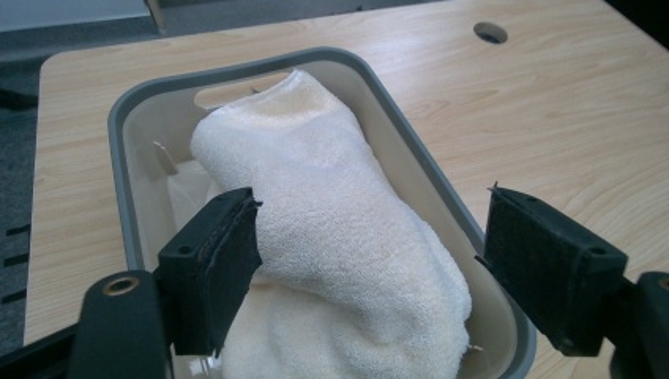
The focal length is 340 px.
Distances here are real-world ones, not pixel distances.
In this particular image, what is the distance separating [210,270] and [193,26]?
1532 mm

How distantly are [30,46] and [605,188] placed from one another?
1626 millimetres

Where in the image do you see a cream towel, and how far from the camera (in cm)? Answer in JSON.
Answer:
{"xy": [332, 237], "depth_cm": 16.1}

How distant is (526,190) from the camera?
34.2 cm

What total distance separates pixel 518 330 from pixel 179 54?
0.419 meters

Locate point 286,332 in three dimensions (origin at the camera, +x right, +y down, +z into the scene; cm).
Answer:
(-2.7, 8.0, 19.2)

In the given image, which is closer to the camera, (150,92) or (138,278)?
(138,278)

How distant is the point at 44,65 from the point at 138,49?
93 mm

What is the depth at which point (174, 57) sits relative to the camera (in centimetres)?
38.9

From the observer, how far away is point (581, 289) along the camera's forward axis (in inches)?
2.66

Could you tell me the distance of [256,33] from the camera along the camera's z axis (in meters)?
0.426

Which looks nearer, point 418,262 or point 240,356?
point 418,262

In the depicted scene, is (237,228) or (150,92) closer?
(237,228)

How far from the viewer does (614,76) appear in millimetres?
454

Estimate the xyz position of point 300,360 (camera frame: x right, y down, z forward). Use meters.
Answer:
(-0.018, 0.092, 0.183)

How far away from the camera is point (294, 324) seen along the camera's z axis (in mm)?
194

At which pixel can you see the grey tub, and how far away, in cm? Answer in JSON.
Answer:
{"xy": [409, 146], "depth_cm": 24.9}

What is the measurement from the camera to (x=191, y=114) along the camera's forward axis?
0.278 meters

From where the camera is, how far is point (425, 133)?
0.367 m
